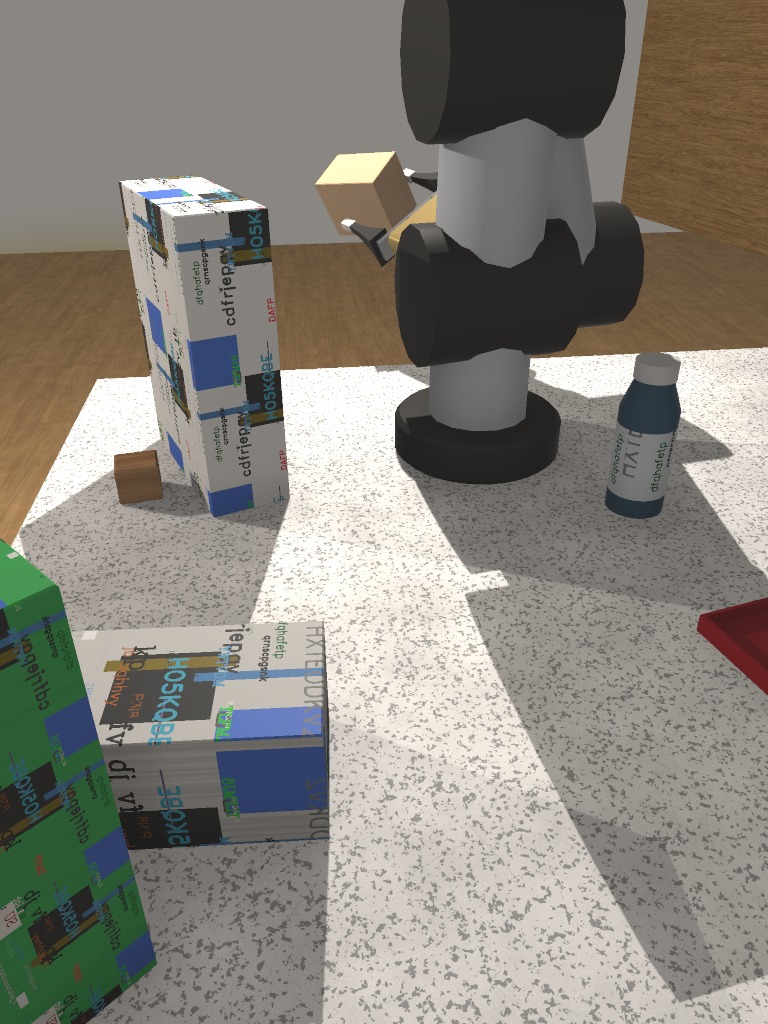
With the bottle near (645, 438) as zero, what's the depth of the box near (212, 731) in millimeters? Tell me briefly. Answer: Roughly -235 mm.
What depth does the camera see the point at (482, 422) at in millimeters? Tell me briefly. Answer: 647 mm, roughly.
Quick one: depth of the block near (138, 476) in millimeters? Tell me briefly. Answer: About 614 mm from the camera.
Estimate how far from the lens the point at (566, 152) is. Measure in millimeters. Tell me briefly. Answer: Approximately 574 mm.
